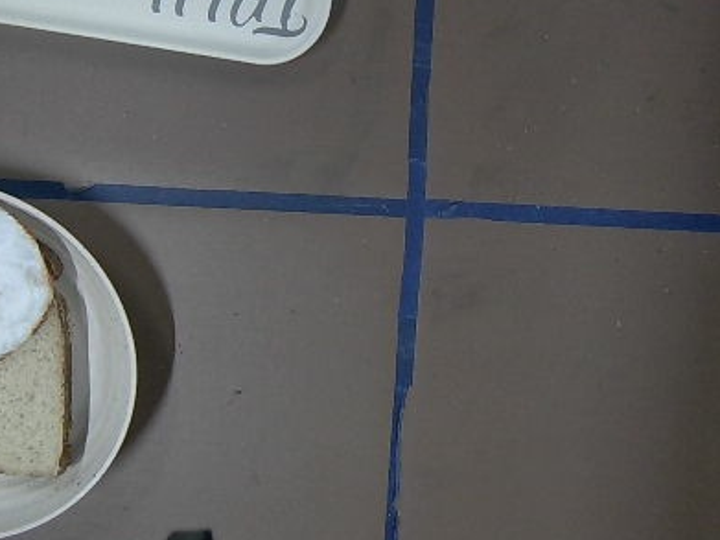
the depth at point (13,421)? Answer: The camera is 48.0 cm from point (13,421).
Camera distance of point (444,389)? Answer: 48.8 cm, roughly.
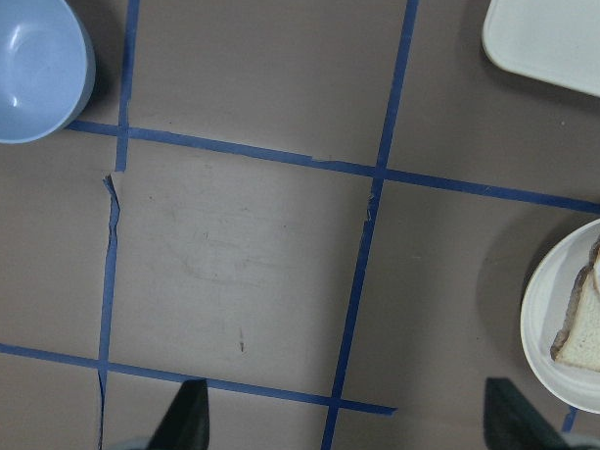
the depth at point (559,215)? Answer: The camera is 42.4 cm from point (559,215).
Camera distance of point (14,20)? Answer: 39.8 cm, roughly.
